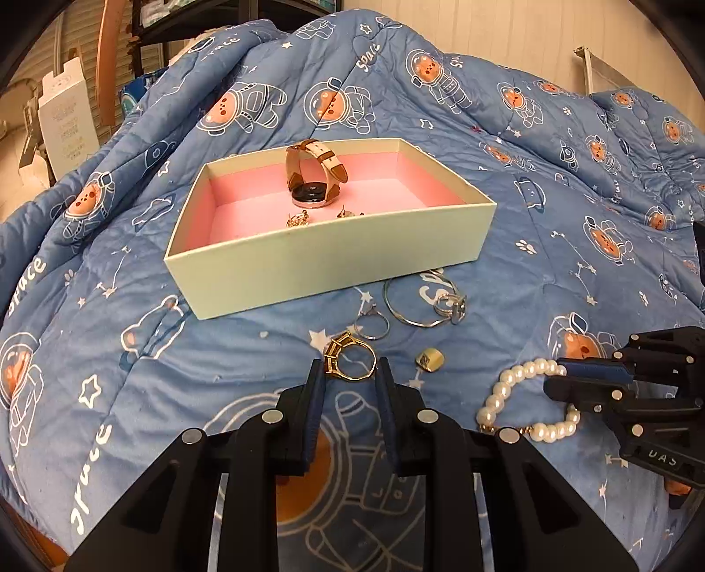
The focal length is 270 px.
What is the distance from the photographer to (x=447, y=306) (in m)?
0.159

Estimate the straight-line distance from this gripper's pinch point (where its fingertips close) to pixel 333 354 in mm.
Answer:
11

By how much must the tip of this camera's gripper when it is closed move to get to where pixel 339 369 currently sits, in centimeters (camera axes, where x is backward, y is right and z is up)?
(0.2, -0.6, -0.1)

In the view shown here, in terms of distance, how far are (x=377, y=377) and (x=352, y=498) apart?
0.053 metres

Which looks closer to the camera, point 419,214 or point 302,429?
point 302,429

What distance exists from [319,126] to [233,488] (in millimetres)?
375

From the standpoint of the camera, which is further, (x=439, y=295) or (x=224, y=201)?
(x=224, y=201)

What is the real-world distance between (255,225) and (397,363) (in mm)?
159

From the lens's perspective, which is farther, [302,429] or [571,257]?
[571,257]

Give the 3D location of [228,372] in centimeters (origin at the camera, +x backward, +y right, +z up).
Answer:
(-12.2, -6.2, -3.8)

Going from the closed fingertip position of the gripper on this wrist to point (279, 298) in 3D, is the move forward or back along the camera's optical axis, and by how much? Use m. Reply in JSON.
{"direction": "forward", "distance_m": 0.022}

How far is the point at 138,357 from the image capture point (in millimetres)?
119

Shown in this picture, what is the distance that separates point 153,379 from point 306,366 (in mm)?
87

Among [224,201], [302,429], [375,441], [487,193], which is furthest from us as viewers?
[487,193]

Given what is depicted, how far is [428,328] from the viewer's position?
147 millimetres

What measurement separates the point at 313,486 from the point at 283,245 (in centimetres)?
11.0

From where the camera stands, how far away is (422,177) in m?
0.227

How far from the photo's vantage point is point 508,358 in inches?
5.23

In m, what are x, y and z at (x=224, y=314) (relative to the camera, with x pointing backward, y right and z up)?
(-0.147, -0.075, -0.011)

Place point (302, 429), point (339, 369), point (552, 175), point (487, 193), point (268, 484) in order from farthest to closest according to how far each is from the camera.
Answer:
1. point (552, 175)
2. point (487, 193)
3. point (339, 369)
4. point (302, 429)
5. point (268, 484)

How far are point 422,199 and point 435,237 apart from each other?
101 millimetres

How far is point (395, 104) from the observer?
33.9 cm

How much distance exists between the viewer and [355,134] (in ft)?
1.045

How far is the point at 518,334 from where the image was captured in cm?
14.4

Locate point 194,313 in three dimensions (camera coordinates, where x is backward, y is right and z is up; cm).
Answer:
(-14.6, -9.7, -1.1)

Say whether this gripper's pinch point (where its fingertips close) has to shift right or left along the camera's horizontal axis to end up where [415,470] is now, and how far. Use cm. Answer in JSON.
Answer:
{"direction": "right", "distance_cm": 1.9}

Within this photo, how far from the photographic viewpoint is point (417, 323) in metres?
0.150
